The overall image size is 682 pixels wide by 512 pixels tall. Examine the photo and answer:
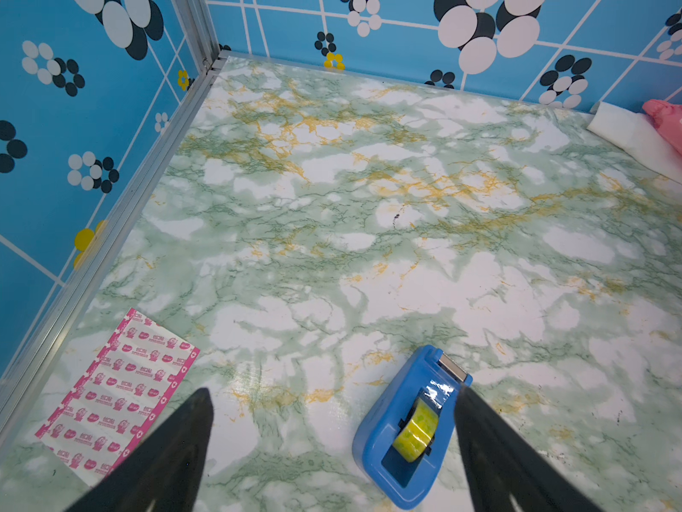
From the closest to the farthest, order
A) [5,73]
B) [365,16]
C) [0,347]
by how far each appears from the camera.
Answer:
1. [5,73]
2. [0,347]
3. [365,16]

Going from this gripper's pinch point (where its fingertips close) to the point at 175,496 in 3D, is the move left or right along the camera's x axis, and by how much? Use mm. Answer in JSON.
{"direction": "left", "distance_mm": 41}

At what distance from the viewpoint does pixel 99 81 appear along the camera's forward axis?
0.332 metres

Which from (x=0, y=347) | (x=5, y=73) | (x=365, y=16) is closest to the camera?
(x=5, y=73)

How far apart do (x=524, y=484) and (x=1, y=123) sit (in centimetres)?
43.4

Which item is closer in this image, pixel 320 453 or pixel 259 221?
pixel 320 453

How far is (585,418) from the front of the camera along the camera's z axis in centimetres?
29.8

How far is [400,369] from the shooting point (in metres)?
0.297

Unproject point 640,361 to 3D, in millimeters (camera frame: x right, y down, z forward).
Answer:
(317, 104, 325)

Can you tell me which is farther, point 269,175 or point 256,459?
point 269,175

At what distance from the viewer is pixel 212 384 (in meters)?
0.279

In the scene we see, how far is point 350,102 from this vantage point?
455 mm

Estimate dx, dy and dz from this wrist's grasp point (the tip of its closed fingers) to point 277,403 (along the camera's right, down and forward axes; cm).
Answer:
(-5.6, 8.5, 18.2)

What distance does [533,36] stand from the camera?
17.00 inches

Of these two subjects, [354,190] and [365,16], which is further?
[365,16]

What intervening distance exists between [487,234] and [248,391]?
0.328 meters

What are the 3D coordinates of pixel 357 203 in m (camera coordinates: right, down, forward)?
(0.022, -0.066, 0.378)

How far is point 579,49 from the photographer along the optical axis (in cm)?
43.9

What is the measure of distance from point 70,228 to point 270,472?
352 mm

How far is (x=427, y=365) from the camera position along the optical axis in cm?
27.5

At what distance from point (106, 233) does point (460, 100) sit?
0.565 meters

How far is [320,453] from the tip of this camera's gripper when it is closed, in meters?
0.208

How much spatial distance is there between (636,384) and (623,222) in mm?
199

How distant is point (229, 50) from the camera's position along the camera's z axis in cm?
50.2

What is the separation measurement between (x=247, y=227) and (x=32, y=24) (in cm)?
27.3

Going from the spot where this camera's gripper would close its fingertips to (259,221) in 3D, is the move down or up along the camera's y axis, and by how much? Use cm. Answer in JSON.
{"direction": "up", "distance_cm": 8.8}

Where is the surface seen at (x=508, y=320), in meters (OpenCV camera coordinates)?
(0.185, 0.066, 0.332)
